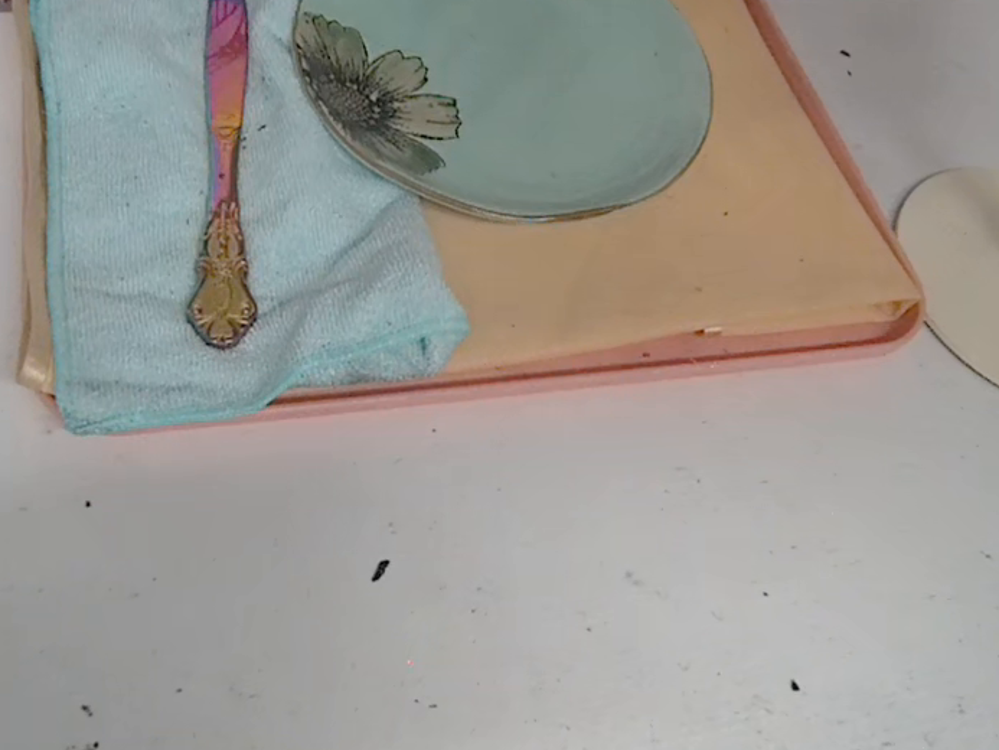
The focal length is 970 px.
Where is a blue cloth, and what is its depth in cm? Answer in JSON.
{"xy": [362, 319], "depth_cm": 35.1}
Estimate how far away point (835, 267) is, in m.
0.434
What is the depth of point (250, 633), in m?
0.327
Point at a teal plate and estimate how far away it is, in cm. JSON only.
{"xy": [506, 72], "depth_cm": 47.0}
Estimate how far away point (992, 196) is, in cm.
48.8
